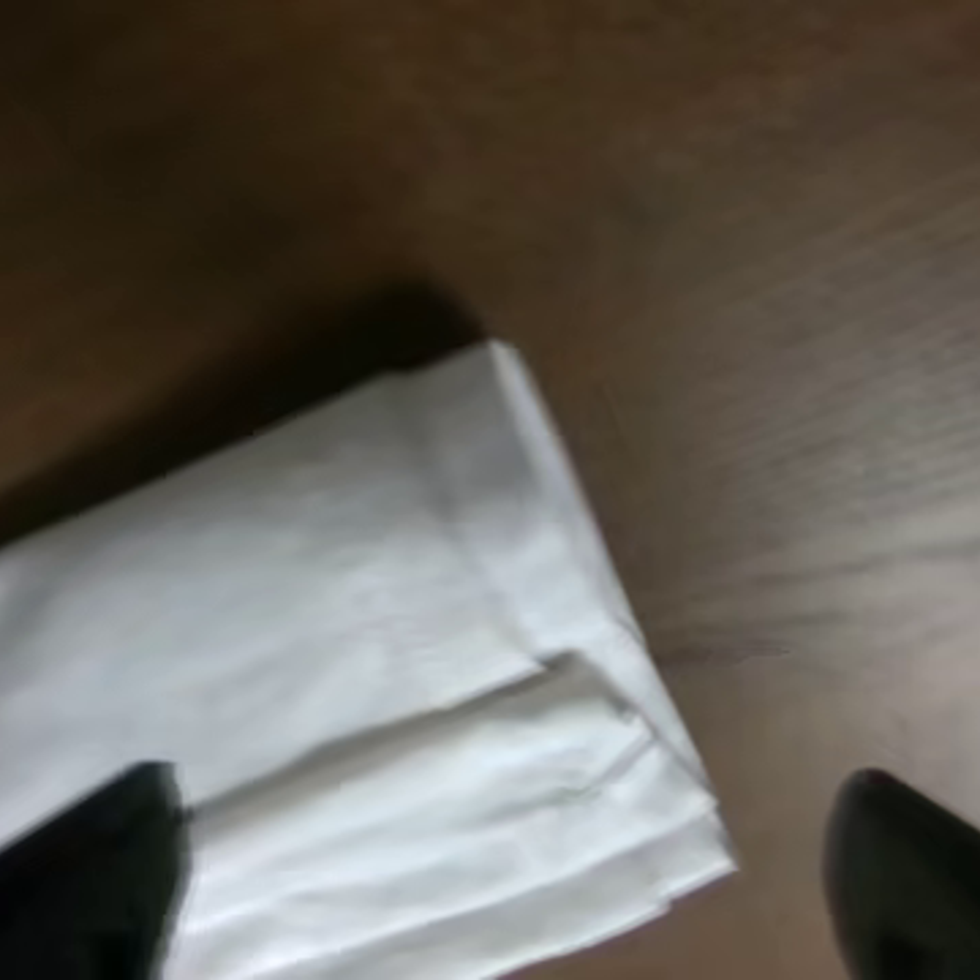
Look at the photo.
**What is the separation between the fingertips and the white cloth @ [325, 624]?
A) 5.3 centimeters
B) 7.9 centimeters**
B

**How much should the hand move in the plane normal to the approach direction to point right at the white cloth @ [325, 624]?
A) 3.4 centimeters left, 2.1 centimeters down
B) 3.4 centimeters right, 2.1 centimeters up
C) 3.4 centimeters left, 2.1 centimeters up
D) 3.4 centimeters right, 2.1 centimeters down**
A

